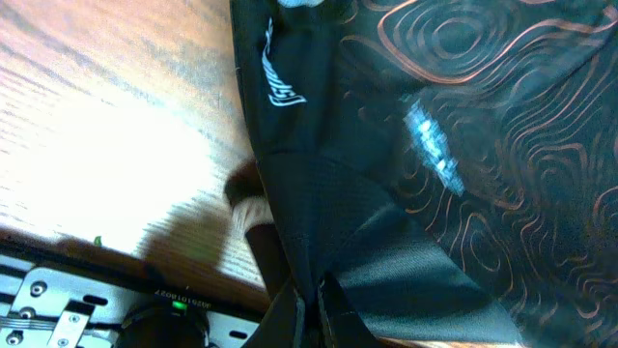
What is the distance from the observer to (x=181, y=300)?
0.257m

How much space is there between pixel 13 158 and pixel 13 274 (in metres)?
0.079

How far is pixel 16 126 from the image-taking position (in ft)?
0.689

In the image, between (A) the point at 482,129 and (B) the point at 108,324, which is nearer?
(B) the point at 108,324

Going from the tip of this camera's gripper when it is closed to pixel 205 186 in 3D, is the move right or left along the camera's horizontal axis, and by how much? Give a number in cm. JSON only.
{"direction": "left", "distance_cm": 8.5}

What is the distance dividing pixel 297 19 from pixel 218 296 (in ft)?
0.801

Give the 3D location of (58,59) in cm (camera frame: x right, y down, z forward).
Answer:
(-17.0, -7.8, 20.9)

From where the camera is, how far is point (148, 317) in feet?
0.782

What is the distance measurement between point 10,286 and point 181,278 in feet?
0.357

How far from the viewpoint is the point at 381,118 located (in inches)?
11.29

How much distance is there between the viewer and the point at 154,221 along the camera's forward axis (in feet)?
0.817

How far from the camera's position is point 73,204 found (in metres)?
0.230

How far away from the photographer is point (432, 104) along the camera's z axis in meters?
0.299

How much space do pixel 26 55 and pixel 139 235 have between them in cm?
14.3

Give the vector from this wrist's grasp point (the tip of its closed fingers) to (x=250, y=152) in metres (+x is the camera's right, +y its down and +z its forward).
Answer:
(-0.049, -0.052, 0.164)

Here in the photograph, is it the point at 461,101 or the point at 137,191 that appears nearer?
the point at 137,191

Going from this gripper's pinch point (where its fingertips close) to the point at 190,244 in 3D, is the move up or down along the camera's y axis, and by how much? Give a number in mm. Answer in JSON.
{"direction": "down", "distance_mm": 24}

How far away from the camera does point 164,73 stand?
22.9cm

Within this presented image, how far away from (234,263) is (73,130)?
0.520 feet

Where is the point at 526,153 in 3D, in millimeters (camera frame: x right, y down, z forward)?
(237, -24, 342)

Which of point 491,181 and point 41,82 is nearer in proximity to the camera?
point 41,82

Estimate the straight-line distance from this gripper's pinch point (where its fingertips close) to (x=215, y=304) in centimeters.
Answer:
21.3

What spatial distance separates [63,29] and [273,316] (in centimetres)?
24.6

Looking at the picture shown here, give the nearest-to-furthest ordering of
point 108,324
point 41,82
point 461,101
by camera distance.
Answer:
point 41,82 → point 108,324 → point 461,101

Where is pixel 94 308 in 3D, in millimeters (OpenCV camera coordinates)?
(-162, 100, 232)

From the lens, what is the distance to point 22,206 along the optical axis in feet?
0.723

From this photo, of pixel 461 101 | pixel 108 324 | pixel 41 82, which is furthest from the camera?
pixel 461 101
